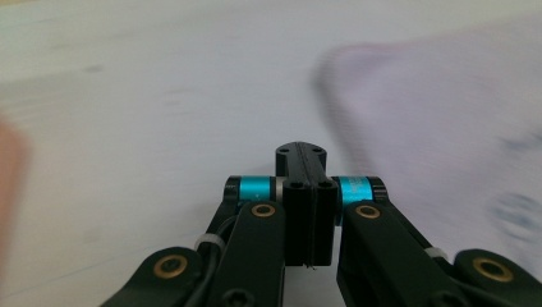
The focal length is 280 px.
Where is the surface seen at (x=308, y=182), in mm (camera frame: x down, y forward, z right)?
(8, 79, 11)

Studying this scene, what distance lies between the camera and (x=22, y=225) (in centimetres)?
10.9

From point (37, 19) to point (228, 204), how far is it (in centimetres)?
20.9

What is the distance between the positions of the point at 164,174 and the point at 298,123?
0.219 ft

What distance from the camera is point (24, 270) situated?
10.0 cm

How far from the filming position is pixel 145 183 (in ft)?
0.391

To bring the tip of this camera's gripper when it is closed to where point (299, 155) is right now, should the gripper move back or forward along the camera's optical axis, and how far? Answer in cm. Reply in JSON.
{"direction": "back", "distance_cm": 2.0}

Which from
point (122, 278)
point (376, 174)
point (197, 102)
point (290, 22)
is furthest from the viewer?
point (290, 22)

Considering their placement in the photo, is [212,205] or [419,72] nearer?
[212,205]

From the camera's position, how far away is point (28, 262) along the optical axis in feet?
0.331

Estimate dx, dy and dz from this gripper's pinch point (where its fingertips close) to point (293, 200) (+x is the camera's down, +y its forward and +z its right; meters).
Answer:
(0.005, -0.037, -0.004)

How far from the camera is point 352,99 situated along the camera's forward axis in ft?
0.480

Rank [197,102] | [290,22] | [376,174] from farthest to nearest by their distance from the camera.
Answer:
[290,22] > [197,102] > [376,174]

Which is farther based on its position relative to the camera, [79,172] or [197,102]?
[197,102]

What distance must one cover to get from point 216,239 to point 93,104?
4.72 inches

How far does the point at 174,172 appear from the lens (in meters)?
0.122

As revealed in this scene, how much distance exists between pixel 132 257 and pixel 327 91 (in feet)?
0.389

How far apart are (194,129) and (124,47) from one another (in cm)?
8.4

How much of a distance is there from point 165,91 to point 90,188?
0.202 feet

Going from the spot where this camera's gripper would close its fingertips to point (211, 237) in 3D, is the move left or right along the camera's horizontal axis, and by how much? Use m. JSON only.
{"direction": "left", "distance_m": 0.024}

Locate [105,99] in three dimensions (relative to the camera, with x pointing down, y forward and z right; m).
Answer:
(-0.029, 0.147, -0.088)

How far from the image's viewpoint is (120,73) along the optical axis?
157 mm

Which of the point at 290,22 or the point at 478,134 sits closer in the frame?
the point at 478,134

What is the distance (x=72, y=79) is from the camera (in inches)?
6.09

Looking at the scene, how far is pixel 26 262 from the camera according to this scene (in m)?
0.101

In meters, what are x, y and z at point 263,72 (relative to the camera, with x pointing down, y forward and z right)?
(-0.046, 0.158, -0.004)

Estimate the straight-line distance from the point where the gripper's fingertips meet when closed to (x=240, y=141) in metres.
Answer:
0.033
